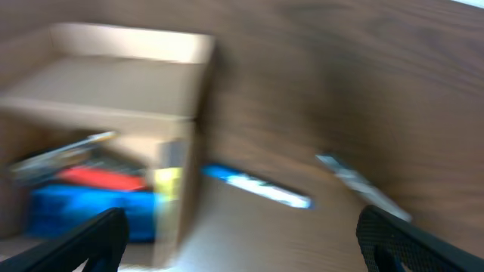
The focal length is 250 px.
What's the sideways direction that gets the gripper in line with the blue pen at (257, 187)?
right
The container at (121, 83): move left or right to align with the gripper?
right
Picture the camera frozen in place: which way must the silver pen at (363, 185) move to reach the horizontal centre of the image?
left
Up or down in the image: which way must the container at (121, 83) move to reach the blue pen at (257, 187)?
down
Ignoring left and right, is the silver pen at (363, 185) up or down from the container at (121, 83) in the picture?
down
